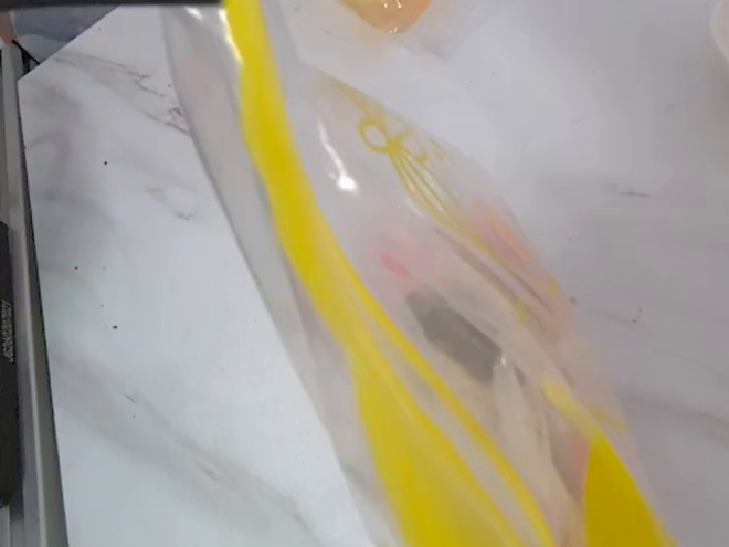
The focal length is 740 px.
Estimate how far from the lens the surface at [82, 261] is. Somewhere near 482 mm.
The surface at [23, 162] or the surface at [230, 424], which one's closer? The surface at [230, 424] is nearer.
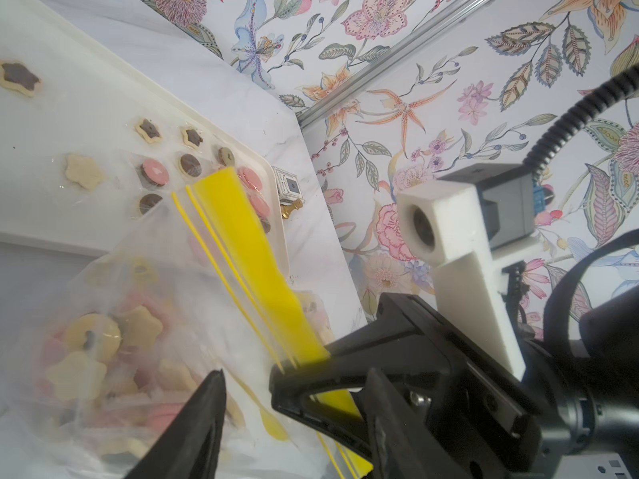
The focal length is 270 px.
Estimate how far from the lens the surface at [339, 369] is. Somewhere near 125 mm.
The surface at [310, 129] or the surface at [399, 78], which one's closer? The surface at [399, 78] is nearer.
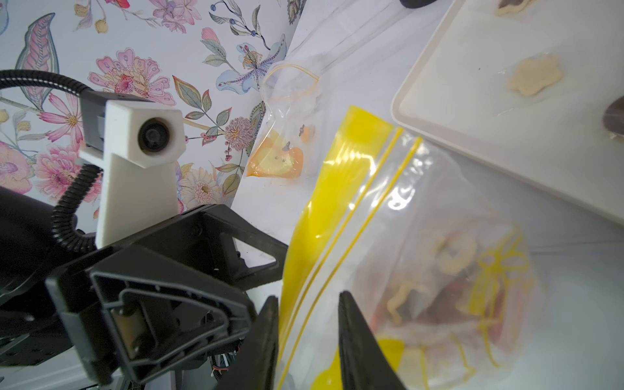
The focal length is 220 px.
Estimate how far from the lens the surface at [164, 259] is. Somewhere near 112 mm.
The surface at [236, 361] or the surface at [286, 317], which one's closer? The surface at [236, 361] is nearer.
